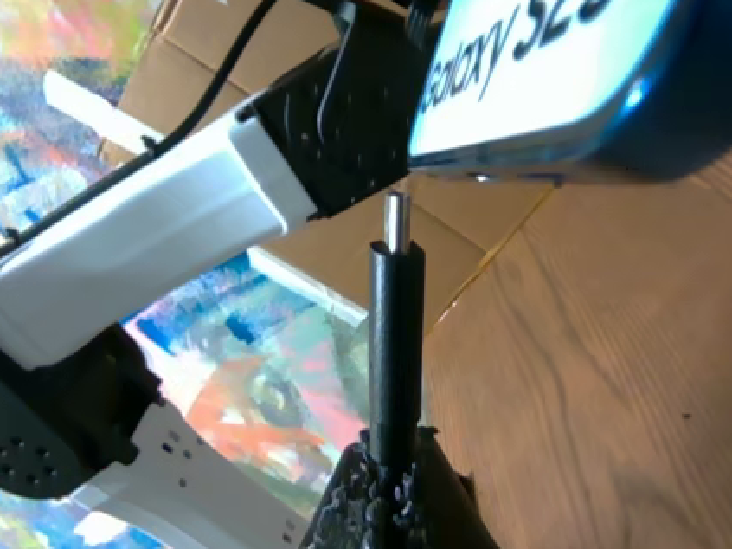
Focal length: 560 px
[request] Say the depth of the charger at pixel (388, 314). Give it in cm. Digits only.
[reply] 8.6
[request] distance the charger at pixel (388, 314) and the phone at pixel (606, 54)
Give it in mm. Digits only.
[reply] 57
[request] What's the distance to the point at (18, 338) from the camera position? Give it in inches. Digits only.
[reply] 10.8
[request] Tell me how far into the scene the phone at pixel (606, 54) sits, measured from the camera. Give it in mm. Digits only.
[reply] 33
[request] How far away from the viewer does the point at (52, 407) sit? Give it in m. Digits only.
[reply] 0.292
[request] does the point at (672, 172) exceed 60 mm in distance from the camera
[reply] Nope
